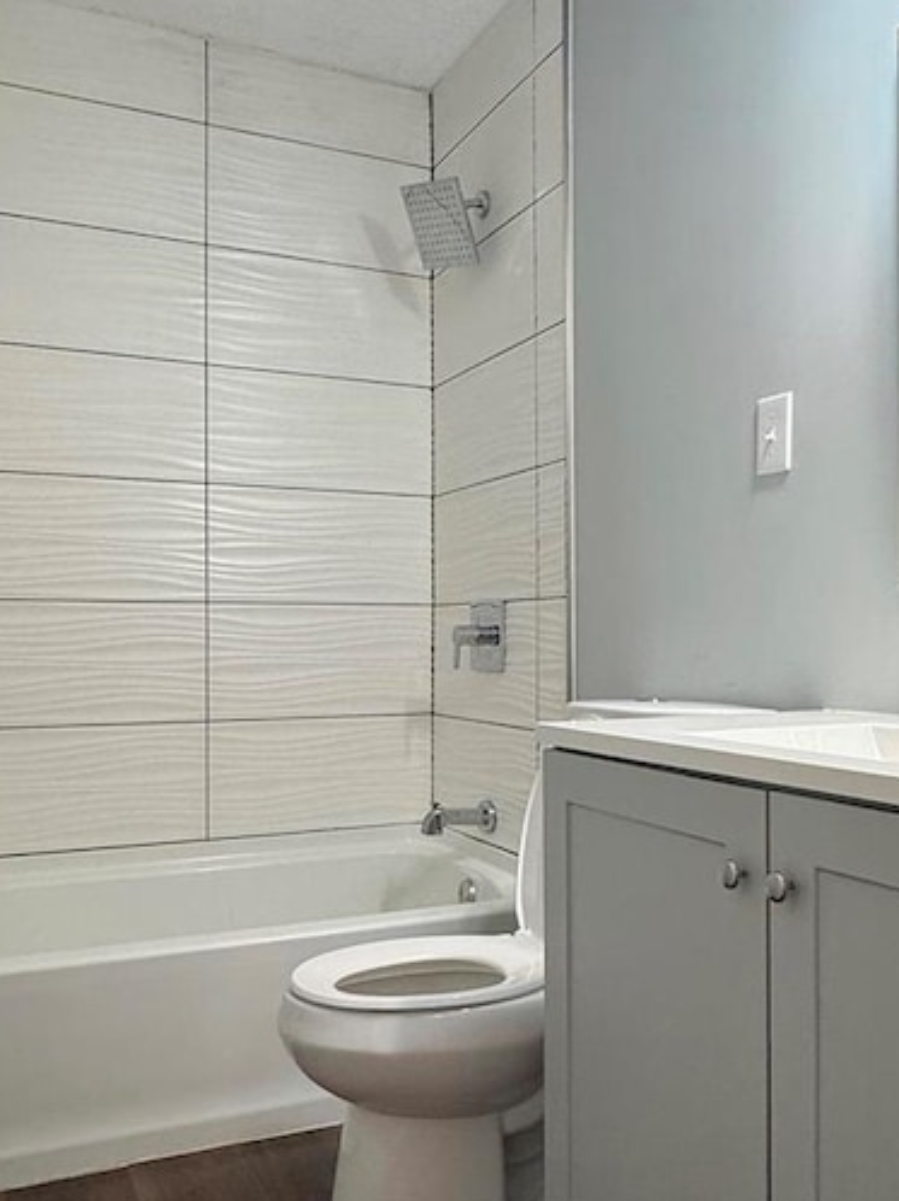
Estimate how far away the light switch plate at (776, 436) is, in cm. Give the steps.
Endpoints: (774, 394), (773, 480)
Real size ≈ 13.2 cm
Apparent size = √((774 − 773)² + (480 − 394)²) = 86 px
Focal length ≈ 1200 px
Distance from the camera = focal length × real size ÷ apparent size = 1200 × 13.2 ÷ 86 = 184.2 cm
